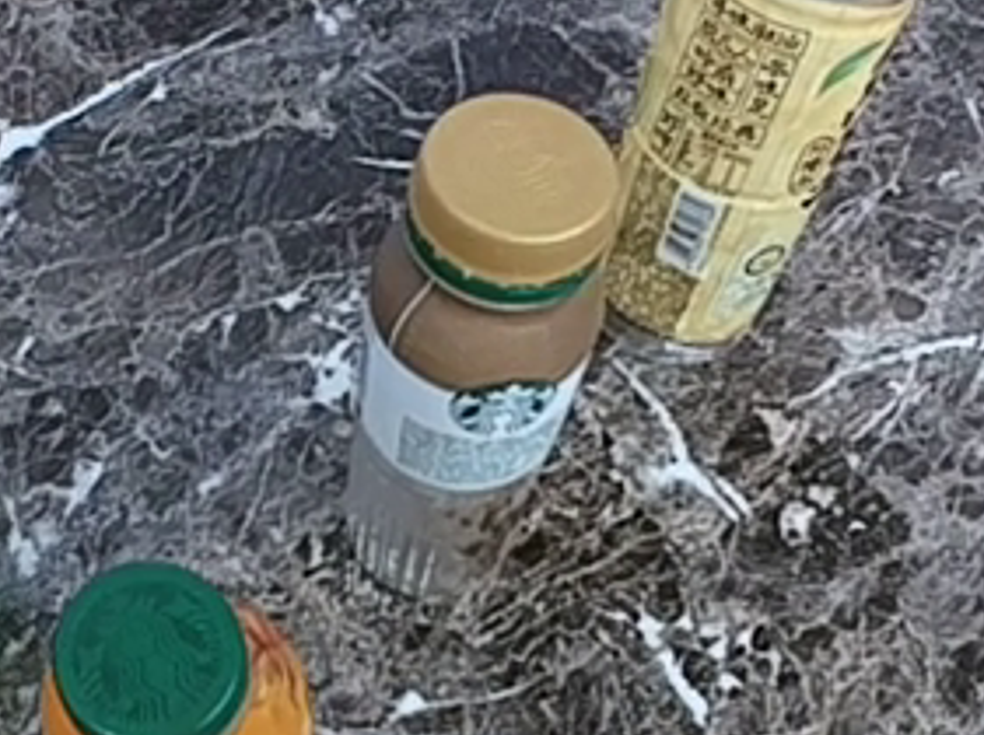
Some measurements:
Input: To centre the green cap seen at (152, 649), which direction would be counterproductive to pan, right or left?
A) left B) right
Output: B
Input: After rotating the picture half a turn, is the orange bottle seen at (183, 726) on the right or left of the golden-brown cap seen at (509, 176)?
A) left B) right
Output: B
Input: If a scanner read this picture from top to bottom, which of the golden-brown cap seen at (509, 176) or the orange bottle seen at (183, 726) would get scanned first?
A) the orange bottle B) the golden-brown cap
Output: B
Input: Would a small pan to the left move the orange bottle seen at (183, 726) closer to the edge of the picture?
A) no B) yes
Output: A
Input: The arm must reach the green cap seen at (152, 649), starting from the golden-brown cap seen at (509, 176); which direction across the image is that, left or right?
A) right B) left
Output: B
